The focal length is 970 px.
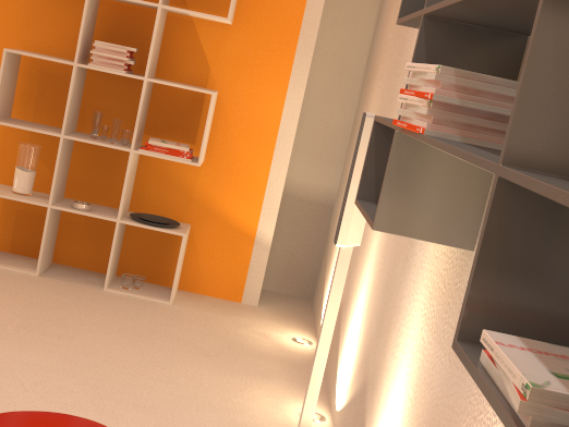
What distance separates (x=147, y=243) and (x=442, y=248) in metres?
3.25

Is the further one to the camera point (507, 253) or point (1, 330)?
point (1, 330)

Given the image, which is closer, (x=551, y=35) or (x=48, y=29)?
(x=551, y=35)

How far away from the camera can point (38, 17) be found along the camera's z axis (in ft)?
18.2

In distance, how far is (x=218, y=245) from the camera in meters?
5.76

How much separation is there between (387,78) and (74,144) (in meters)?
1.97

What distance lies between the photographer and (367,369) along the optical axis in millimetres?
3546

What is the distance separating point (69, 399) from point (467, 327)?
103 inches

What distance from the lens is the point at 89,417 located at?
11.7ft

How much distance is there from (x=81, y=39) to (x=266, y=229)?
1547 millimetres

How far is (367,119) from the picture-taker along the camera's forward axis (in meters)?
3.14

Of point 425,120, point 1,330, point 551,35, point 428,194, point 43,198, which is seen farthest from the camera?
point 43,198

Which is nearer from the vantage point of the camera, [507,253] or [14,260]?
[507,253]

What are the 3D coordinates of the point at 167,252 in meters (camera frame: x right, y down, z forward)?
(-0.70, 0.23, 5.76)

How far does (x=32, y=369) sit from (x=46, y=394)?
26 centimetres

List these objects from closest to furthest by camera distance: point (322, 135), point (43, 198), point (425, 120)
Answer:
point (425, 120) → point (43, 198) → point (322, 135)

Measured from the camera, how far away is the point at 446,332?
2.50 metres

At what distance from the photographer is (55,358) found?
13.4 ft

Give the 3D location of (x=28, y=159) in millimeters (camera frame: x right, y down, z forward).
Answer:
(-1443, -305, 5371)

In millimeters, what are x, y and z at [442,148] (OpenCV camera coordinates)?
(279, -115, 1747)

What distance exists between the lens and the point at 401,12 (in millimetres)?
2778

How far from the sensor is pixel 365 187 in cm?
285

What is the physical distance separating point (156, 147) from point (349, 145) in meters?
1.27
